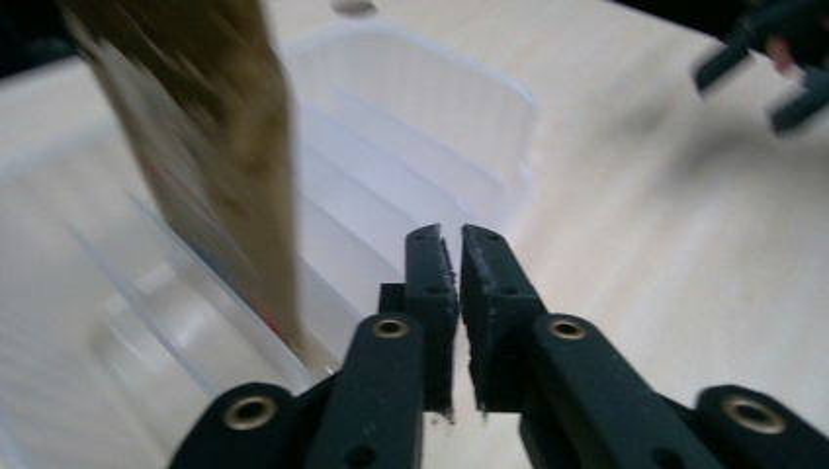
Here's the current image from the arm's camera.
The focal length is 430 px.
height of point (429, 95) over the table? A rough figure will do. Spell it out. four centimetres
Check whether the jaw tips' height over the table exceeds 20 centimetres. no
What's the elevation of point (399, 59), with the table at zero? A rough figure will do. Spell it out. five centimetres
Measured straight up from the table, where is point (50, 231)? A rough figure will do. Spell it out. three centimetres
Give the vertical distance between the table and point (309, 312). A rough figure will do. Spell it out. zero centimetres
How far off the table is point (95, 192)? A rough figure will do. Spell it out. four centimetres
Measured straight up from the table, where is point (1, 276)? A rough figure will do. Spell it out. two centimetres
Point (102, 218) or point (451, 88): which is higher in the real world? point (451, 88)
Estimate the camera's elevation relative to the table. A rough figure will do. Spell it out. twenty-two centimetres
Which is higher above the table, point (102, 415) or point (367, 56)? point (367, 56)
